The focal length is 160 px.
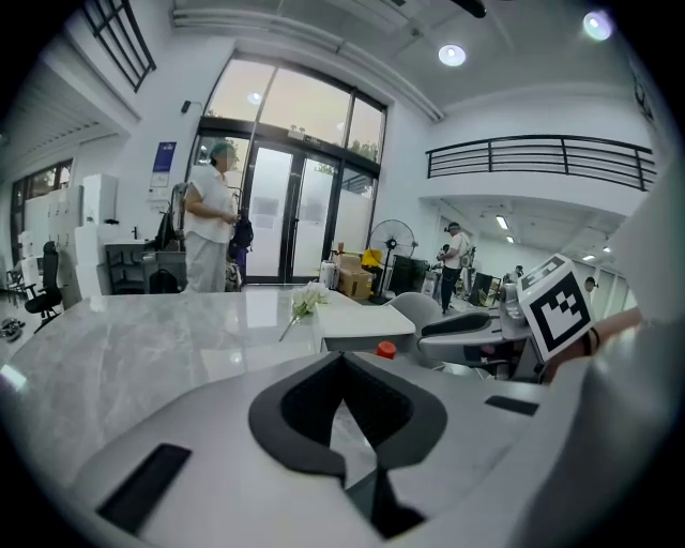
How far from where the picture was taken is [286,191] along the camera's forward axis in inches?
98.71

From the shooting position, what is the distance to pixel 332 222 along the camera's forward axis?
3095 mm

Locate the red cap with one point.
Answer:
(384, 350)

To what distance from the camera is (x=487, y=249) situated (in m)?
4.902

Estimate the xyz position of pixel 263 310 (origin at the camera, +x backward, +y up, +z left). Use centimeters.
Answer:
(-45.9, -11.1, 23.9)

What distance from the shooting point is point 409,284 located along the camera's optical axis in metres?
3.278

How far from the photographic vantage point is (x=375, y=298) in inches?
122.32

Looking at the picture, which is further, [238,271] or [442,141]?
[442,141]

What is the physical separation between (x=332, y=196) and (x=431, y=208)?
2999 millimetres

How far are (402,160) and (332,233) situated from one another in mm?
2453

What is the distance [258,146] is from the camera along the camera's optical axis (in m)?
2.038

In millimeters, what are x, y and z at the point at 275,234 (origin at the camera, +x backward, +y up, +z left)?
(-2644, 689, 1155)

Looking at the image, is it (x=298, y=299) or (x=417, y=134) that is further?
(x=417, y=134)

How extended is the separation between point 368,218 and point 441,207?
106.76 inches

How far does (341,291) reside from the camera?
2.863 meters

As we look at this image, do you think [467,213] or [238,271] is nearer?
[238,271]

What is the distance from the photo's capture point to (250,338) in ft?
1.065

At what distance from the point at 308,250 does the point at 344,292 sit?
105.0cm
